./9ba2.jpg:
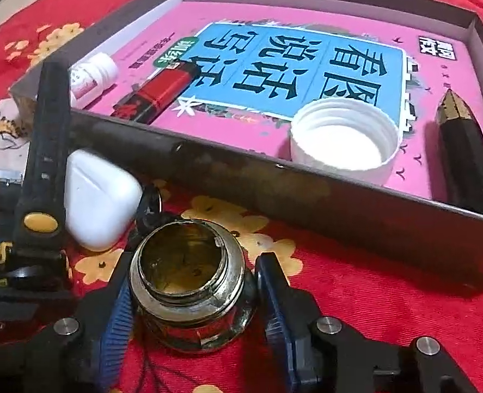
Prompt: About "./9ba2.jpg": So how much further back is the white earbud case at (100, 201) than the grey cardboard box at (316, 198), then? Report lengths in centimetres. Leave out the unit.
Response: 2.6

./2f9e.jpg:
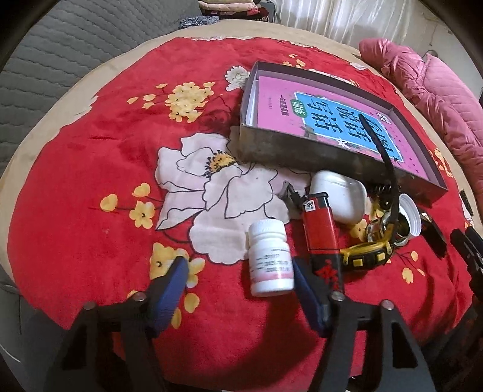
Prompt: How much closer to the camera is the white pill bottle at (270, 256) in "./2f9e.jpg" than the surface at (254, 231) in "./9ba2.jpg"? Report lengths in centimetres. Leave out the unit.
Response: 3.8

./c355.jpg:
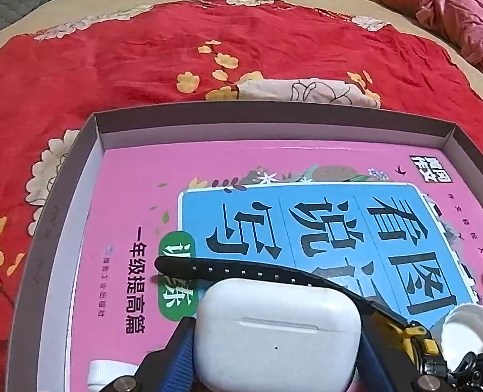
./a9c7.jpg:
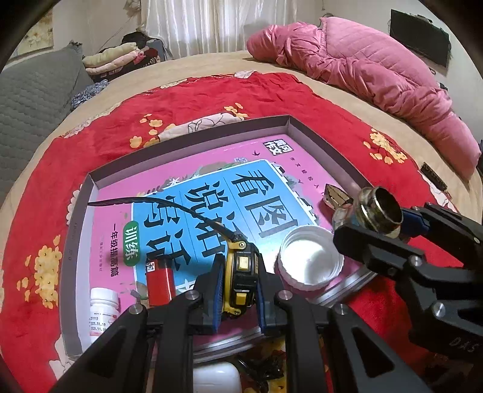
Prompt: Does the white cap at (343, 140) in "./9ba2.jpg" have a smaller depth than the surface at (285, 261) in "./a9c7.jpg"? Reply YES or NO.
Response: NO

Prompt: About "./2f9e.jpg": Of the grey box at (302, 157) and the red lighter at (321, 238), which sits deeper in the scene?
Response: grey box

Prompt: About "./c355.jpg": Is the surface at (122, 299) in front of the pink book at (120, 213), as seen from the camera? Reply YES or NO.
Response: YES

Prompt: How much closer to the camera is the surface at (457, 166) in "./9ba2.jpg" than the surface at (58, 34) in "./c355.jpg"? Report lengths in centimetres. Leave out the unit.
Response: 27.0

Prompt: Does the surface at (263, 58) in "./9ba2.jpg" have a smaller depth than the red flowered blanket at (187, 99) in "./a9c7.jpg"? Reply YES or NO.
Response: YES

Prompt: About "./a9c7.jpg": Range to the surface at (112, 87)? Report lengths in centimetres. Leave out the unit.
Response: 71.7

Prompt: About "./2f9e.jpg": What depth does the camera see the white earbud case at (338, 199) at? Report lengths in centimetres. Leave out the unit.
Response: 14.4

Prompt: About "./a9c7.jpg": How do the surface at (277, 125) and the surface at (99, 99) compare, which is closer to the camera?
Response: surface at (277, 125)

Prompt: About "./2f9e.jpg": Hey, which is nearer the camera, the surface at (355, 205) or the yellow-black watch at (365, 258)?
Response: yellow-black watch at (365, 258)

